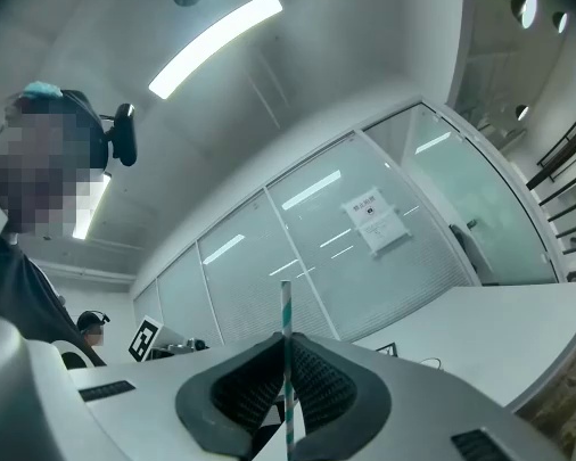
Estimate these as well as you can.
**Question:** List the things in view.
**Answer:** In view are a striped straw, a dark gripper, glass panels with a paper sign, ceiling lights, a black-and-white marker and two people.

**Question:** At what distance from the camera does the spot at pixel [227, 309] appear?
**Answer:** Around 155 cm

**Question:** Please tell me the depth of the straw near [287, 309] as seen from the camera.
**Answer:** Around 10 cm

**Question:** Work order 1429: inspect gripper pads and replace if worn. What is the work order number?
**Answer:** Work order 1429

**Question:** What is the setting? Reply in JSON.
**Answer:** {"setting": "indoor room with white walls and glass partitions"}

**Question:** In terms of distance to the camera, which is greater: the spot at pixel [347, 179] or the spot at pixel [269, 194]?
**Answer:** The spot at pixel [269, 194]

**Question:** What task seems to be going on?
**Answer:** A gripper appears to be holding or handling a striped straw.

